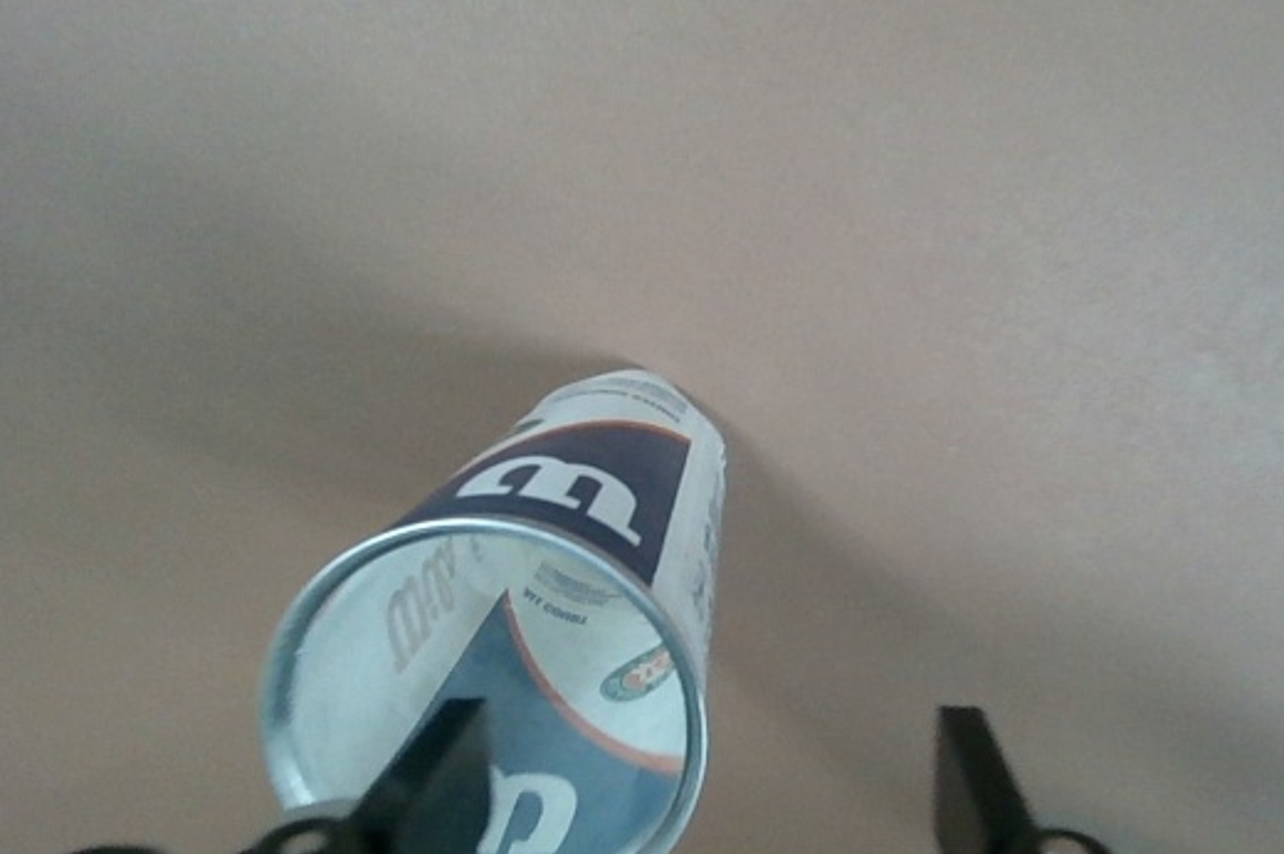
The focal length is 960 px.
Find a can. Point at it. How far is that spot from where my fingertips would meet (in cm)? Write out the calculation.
Where the fingertips would meet: at (713, 777), depth ≈ 16.4 cm
Can: at (428, 601), depth ≈ 20.7 cm
Ahead = object depth - fingertip depth = 20.7 - 16.4 = 4.3 cm
Right of the fingertips ≈ -6.5 cm
Down from the fingertips ≈ -2.2 cm
Distance = √(ahead² + right² + down²) = √(4.3² + (-6.5)² + (-2.2)²) = 8.1 cm
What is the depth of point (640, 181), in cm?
34.6
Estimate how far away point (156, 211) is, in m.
0.344
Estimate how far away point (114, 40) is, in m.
0.334
